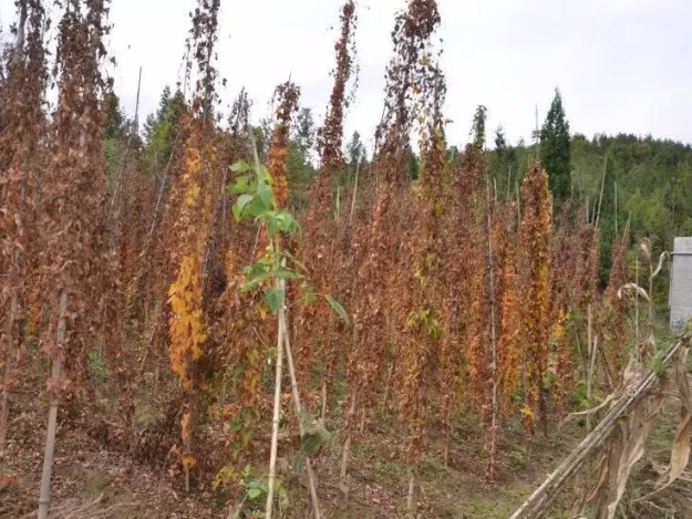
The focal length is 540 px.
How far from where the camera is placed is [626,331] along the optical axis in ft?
42.6

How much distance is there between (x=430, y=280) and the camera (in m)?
5.48

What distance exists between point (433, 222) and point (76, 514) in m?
4.02

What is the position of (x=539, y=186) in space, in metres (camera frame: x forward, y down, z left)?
(8.12, -1.10, -2.92)

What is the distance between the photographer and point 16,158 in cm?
376

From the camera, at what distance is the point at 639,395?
2.08m

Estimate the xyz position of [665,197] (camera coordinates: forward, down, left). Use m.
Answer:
(39.85, -4.59, -23.66)

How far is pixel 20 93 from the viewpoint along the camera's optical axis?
12.6 ft

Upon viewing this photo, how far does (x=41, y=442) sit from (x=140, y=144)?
9.58 meters

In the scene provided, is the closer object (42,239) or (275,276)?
(275,276)

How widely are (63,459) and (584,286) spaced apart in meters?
7.49

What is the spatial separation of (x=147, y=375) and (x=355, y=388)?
4.90 metres

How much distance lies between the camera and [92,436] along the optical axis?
6.41 metres

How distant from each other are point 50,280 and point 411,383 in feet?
11.8

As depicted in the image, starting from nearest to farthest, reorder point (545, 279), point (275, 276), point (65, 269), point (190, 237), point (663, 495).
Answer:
1. point (275, 276)
2. point (65, 269)
3. point (190, 237)
4. point (663, 495)
5. point (545, 279)

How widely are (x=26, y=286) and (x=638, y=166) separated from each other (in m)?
71.5

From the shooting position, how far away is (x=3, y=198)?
3.77 meters

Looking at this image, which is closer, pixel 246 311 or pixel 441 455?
pixel 246 311

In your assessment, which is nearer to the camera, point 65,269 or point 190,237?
point 65,269

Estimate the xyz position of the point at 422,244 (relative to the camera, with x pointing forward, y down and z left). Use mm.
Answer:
(5512, -159, -780)

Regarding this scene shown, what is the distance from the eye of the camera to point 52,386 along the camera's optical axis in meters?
3.26

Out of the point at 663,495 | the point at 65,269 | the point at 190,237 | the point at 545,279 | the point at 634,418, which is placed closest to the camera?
the point at 634,418

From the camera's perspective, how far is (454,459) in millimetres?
8296
